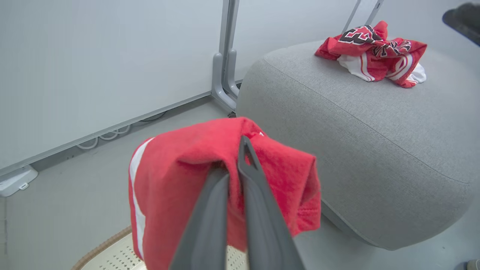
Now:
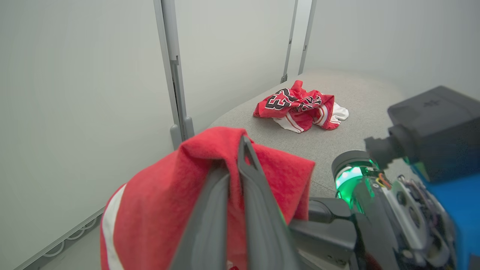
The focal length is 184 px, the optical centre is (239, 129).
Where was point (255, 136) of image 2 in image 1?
[316, 74]
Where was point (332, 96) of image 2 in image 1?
[424, 46]
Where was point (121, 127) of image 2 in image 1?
[169, 36]
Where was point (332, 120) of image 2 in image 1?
[408, 79]
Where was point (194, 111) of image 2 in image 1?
[241, 45]
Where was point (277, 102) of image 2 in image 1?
[358, 36]
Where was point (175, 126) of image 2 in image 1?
[219, 54]
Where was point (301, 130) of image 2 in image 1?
[372, 79]
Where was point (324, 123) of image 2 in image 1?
[399, 79]
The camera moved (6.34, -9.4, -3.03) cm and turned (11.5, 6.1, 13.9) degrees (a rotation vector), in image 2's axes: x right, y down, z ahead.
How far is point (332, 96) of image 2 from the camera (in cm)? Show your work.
Match in image 1: (424, 46)
Lens distortion: too large to triangulate
Depth ≈ 46.1 cm
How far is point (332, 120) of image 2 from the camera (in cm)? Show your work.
Match in image 1: (408, 79)
Lens distortion: too large to triangulate
Depth ≈ 52.5 cm
